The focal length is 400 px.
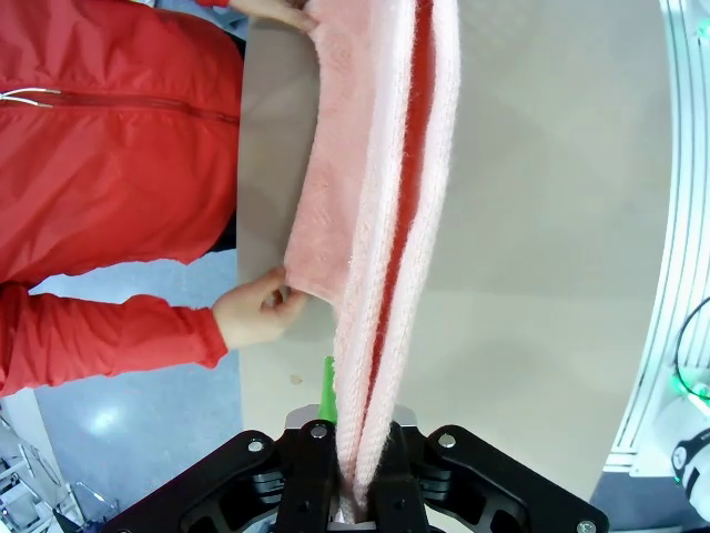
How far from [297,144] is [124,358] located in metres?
0.355

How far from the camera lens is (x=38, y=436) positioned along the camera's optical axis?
2.673 meters

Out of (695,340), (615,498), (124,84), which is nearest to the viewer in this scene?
(124,84)

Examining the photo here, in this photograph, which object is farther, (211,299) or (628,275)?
(211,299)

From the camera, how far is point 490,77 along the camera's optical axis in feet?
1.446

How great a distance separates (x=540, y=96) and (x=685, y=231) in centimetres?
36.8

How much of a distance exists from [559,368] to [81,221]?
0.612 metres

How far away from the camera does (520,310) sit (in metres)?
0.486

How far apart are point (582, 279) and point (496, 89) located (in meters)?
0.261

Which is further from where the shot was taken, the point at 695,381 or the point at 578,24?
the point at 695,381

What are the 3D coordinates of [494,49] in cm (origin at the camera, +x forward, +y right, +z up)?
(43.2, 17.6, 28.0)

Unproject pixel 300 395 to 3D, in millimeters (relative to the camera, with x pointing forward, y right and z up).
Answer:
(606, -85, -192)

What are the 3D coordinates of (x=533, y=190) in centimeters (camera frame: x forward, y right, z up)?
(45.4, 21.9, 10.1)

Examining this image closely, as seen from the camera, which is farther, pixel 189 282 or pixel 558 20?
pixel 189 282

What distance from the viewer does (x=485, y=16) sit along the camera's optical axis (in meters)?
0.424

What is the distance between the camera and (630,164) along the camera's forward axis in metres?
0.407

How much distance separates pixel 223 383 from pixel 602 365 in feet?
5.514

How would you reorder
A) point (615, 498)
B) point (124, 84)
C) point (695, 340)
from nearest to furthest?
1. point (124, 84)
2. point (695, 340)
3. point (615, 498)

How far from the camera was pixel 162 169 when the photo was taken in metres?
0.433

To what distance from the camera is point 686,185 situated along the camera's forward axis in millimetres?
496

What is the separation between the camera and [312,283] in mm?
507

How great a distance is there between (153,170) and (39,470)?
14.260ft

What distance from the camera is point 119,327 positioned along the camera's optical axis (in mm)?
412
